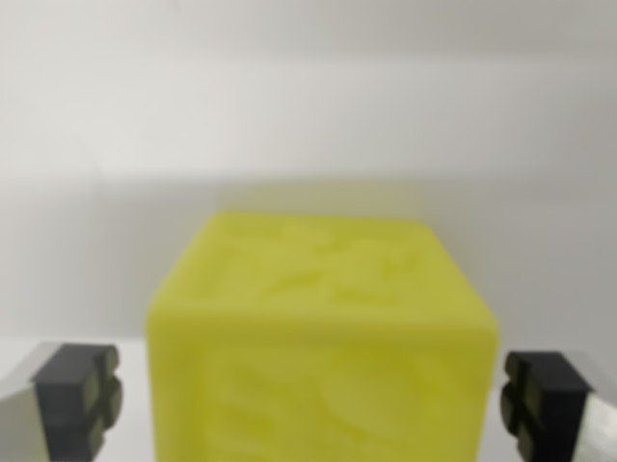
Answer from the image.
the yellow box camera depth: 7.9cm
